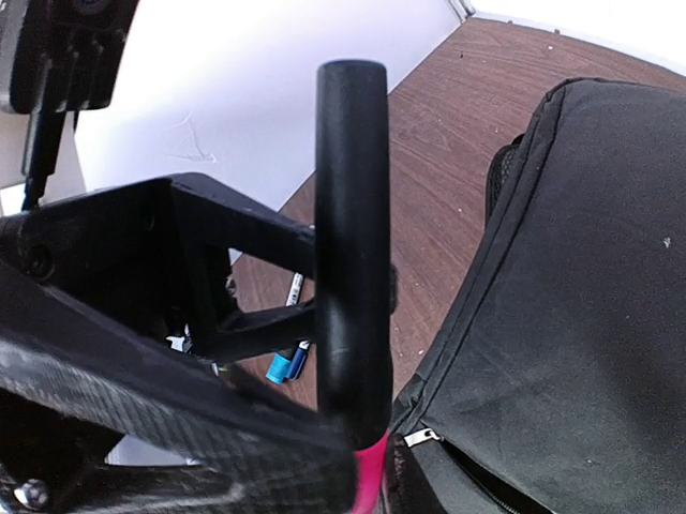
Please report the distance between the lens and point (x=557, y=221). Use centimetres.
19.4 centimetres.
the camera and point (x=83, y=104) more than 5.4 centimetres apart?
Yes.
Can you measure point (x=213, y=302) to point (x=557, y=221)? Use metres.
0.192 metres.
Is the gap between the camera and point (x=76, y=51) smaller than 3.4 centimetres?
No.
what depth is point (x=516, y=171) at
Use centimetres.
24.5 centimetres.
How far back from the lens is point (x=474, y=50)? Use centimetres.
46.6 centimetres.
